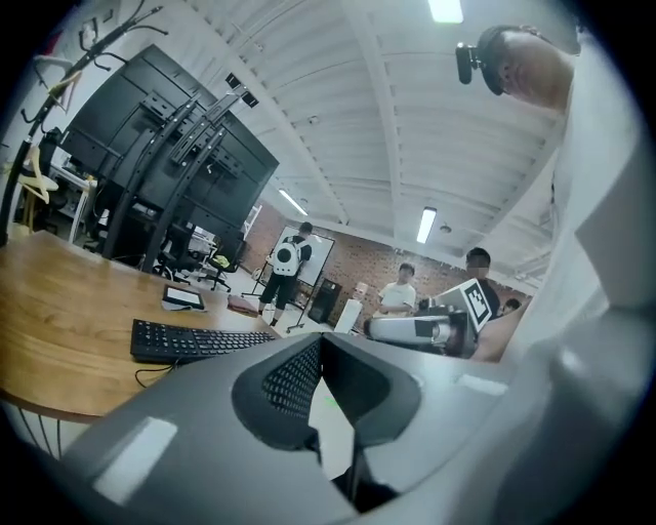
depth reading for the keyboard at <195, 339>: 30 centimeters
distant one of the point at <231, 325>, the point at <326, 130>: the point at <326, 130>
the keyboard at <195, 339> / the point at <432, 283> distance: 407 centimeters
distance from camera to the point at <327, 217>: 461 centimeters
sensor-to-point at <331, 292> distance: 358 centimeters
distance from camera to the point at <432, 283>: 318 centimeters
